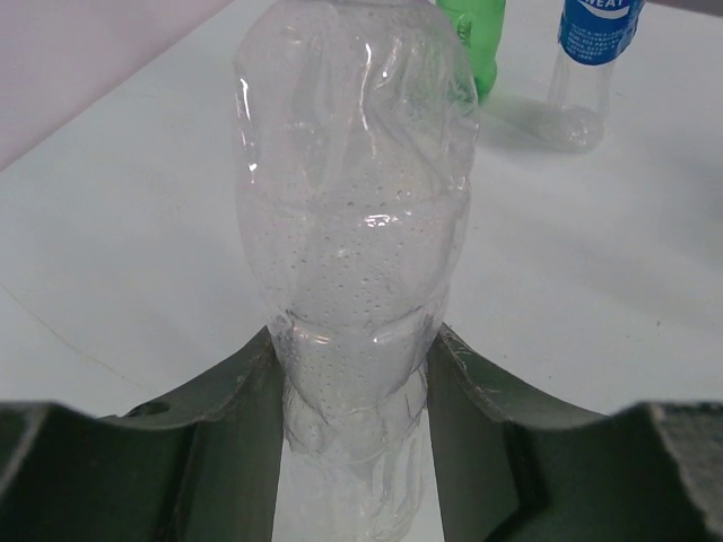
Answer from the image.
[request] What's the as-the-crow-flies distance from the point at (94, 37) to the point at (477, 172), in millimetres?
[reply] 485 mm.
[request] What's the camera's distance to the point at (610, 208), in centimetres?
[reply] 37.3 cm.
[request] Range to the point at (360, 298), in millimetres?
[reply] 93 mm.
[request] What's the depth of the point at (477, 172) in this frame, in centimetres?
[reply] 41.2 cm.
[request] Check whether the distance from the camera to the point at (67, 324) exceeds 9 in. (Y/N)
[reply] Y.
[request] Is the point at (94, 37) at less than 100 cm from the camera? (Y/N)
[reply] Y.
